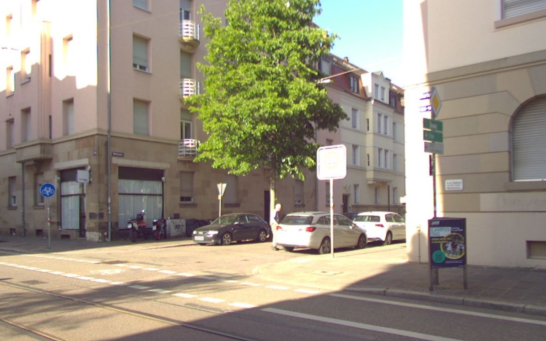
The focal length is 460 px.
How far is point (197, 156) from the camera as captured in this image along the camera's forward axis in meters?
25.5

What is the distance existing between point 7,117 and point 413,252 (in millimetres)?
25552

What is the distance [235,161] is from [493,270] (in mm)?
14435

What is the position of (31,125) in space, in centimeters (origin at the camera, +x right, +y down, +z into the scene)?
(-1317, -242, 2431)

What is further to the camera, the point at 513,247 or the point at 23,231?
the point at 23,231

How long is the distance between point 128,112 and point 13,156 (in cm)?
990

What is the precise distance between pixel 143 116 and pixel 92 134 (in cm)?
318

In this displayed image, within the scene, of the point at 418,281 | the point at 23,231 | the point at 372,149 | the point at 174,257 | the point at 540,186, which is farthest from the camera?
the point at 372,149

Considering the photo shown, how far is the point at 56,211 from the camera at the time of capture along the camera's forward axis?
2380 centimetres

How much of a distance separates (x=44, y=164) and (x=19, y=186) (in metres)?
3.42

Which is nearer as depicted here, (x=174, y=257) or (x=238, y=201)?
(x=174, y=257)

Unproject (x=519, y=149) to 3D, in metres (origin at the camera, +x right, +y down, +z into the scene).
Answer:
(5.61, -0.46, 10.91)

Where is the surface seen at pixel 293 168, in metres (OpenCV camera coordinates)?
(1.01, -0.09, 23.34)

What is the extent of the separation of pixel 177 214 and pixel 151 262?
11.8 m

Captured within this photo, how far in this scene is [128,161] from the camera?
2280 centimetres

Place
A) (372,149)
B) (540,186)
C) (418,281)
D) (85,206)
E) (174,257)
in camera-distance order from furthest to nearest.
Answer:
(372,149) > (85,206) > (174,257) > (540,186) > (418,281)

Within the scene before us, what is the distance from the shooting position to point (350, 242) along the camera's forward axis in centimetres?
1762

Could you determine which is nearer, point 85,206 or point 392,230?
point 392,230

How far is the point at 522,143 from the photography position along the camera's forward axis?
10.9 metres

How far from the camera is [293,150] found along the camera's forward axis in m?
23.7

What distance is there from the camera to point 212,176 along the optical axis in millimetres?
27432

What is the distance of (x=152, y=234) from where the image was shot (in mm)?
23628

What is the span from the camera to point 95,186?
21.4 meters
